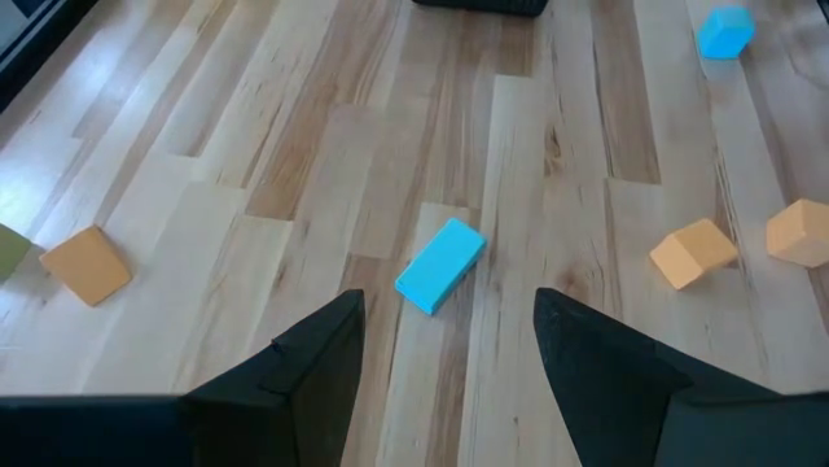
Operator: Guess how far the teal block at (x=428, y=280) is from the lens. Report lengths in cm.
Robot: 26.1 centimetres
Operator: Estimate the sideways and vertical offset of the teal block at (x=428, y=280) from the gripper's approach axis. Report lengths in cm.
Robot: left: 0.4 centimetres, then down: 5.9 centimetres
